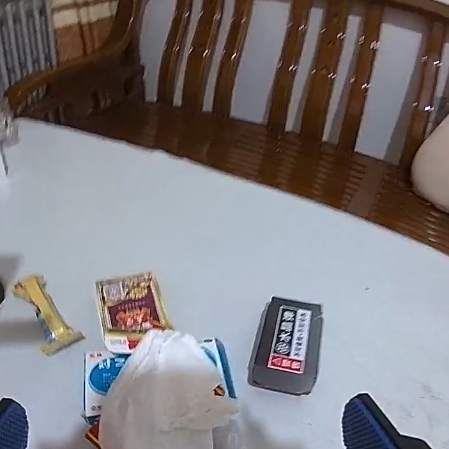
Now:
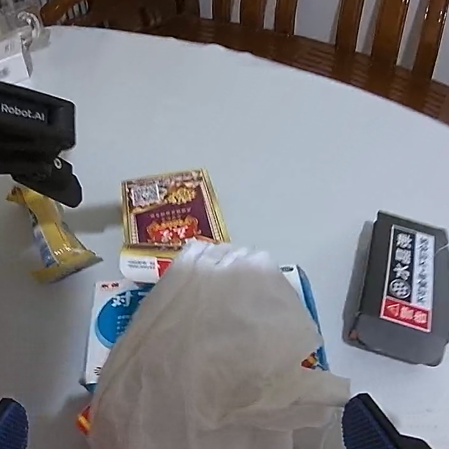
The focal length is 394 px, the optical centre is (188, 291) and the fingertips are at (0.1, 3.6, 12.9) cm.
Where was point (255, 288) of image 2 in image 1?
[184, 354]
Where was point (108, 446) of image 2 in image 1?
[110, 441]
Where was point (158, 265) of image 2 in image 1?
[128, 342]
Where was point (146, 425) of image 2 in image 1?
[132, 426]
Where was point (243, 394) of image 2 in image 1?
[182, 409]
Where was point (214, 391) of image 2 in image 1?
[167, 408]
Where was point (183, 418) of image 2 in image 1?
[152, 423]
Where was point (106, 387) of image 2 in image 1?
[108, 406]
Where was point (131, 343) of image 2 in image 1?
[120, 384]
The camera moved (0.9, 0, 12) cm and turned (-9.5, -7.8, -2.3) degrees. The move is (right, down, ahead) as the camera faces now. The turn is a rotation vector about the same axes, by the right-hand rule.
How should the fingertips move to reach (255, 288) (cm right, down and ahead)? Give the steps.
Match in image 1: (184, 354)
Lens distortion: small
Without the rotation = (184, 354) rotated by (9.5, 7.8, 2.3) degrees = (237, 289)
Disparity in x = 237 − 255 = -18 px
Pixels from centre = 237 − 188 = 49 px
Depth = (focal length × move right − pixels from centre × move ahead) / disparity = (394 × 0.9 − 49 × 12) / (-18) = (354.6 − 588) / (-18) = -233.4 / (-18) = 13.0 cm
Right of the camera = (x − centre x) × depth / focal length = (255 − 188) × 13.0 / 394 = 2.2 cm
Down from the camera = (y − centre y) × depth / focal length = (288 − 291) × 13.0 / 394 = -0.1 cm
From the fingertips = (right, down, depth) − fingertips = (2.2, -0.1, 13.0) − (0.1, 3.6, 12.9) = (2.1, -3.7, 0.1) cm
Would the fingertips close on that exact spot? no
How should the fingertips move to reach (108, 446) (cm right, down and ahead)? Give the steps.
Match in image 1: (110, 441)
Lens distortion: too large to triangulate
Depth ≈ 12.2 cm
Right of the camera ≈ -2.7 cm
Down from the camera ≈ 5.1 cm
From the fingertips = (right, down, depth) − fingertips = (-2.7, 5.1, 12.2) − (0.1, 3.6, 12.9) = (-2.8, 1.5, -0.7) cm
Would the fingertips close on that exact spot? maybe
